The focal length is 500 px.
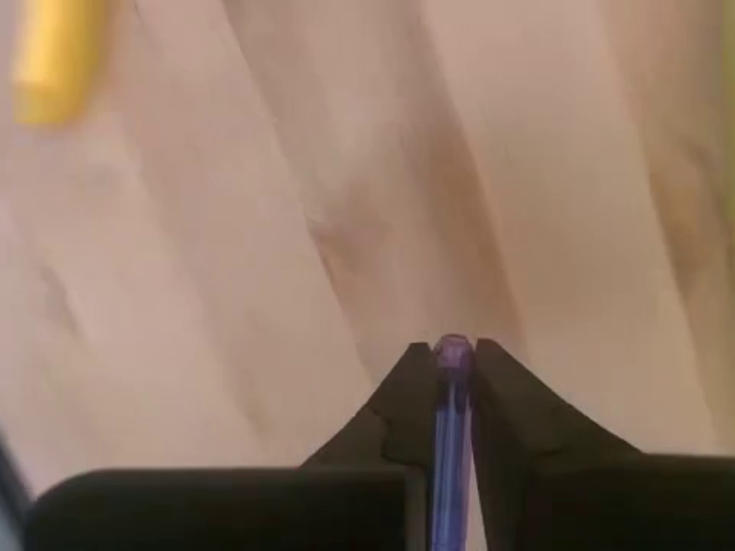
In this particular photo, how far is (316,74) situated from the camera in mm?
139

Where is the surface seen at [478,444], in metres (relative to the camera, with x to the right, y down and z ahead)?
(0.019, 0.029, 0.083)

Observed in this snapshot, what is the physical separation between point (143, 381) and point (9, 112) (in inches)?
3.78

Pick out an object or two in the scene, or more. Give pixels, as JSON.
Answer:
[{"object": "thin purple marker", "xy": [449, 401]}]

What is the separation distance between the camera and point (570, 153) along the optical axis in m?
0.13

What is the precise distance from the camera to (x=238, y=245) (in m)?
0.16

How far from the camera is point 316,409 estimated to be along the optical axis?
0.16m

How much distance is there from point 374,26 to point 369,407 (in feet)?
0.34

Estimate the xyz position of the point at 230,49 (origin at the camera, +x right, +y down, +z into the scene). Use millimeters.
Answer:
(-38, -64, 143)

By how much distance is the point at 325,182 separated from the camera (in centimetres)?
14.5

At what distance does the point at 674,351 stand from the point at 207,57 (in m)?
0.16

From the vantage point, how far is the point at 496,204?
13.5 cm

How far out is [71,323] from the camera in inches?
6.98

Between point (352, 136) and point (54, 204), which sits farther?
point (54, 204)

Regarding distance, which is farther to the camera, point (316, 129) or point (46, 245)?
point (46, 245)

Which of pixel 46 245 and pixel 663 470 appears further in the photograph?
pixel 46 245

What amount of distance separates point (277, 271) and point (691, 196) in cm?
11.7

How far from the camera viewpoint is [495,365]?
9.0 cm
